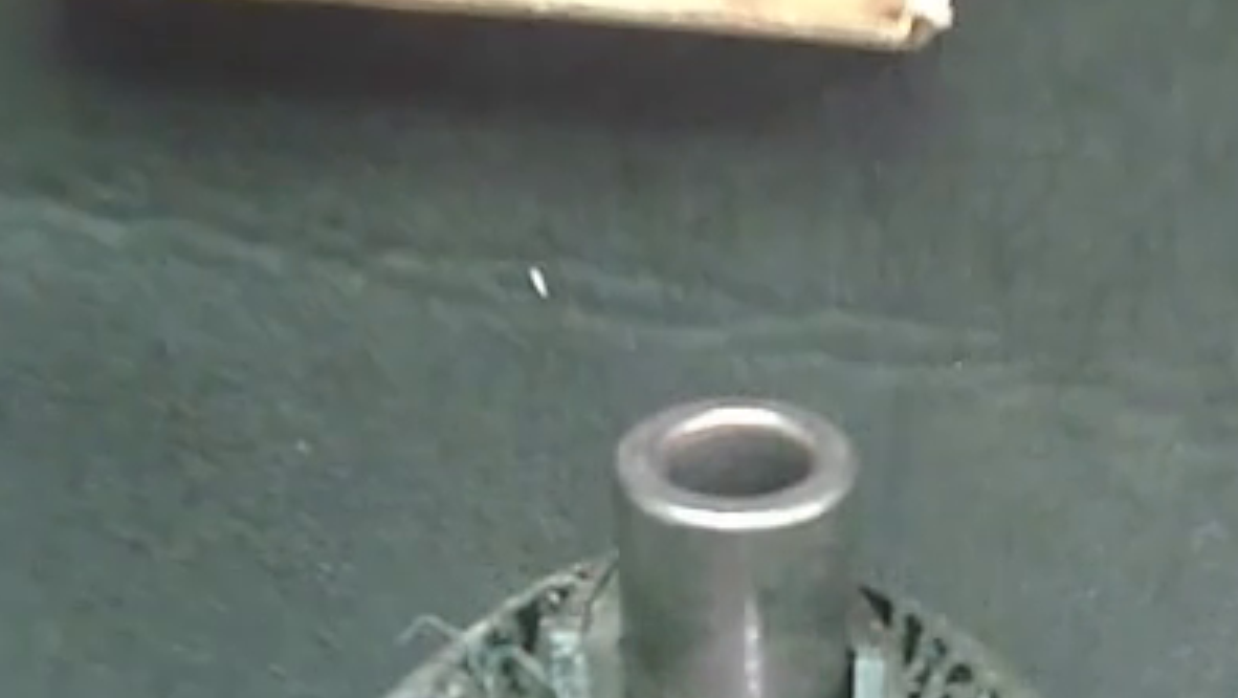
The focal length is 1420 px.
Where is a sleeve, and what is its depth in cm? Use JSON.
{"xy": [743, 649], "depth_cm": 11.4}
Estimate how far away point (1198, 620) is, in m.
0.265
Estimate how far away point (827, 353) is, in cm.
26.4
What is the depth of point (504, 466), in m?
0.267
